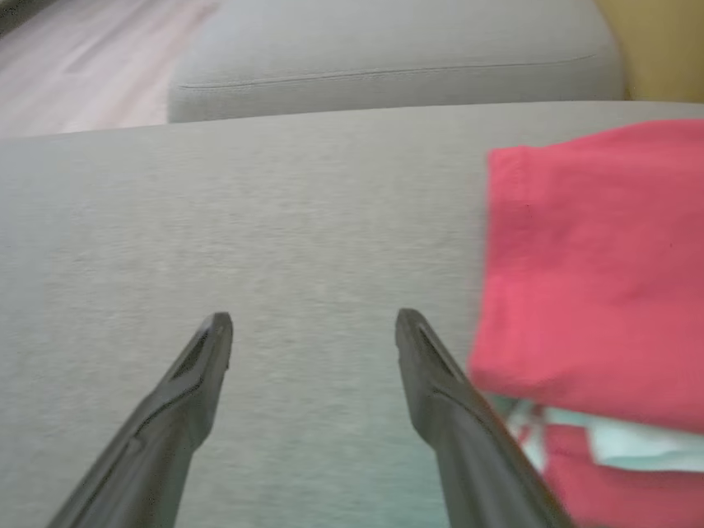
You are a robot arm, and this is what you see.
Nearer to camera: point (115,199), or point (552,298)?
point (552,298)
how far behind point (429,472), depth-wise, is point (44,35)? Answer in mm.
1686 millimeters
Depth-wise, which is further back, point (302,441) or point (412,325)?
point (302,441)
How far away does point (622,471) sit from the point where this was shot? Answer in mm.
130 millimeters
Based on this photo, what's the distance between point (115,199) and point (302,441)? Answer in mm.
215 millimeters
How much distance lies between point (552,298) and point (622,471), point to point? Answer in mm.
63 millimeters
